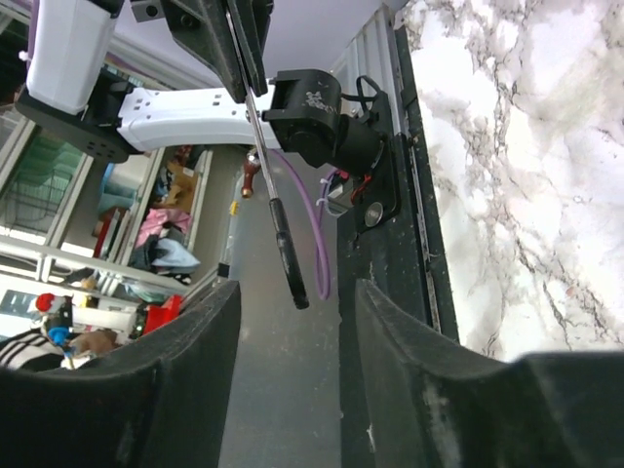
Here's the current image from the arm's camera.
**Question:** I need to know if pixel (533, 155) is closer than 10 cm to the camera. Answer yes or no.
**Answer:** no

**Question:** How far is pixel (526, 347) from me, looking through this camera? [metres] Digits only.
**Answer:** 0.262

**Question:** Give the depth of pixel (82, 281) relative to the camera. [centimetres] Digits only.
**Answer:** 206.2

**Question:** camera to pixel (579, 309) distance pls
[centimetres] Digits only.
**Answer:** 24.2

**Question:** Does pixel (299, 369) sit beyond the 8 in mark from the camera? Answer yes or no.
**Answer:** yes

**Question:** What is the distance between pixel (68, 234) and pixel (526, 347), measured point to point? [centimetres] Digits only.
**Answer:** 227.5

